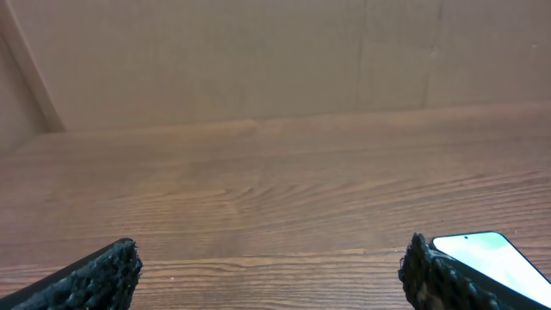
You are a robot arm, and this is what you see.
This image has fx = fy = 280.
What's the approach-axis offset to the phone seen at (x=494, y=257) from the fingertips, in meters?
0.123 m
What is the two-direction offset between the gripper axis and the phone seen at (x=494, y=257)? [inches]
8.2 in to the right / 5.1 in down
